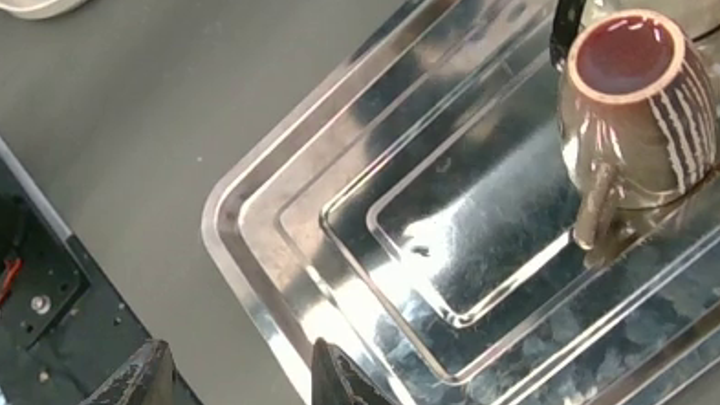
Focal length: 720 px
1. remaining gripper advance to the metal tray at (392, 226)? Roughly is fine.
19 cm
2. how far is the metal tray off the gripper centerline, left or right? Roughly is fine.
right: 8 cm
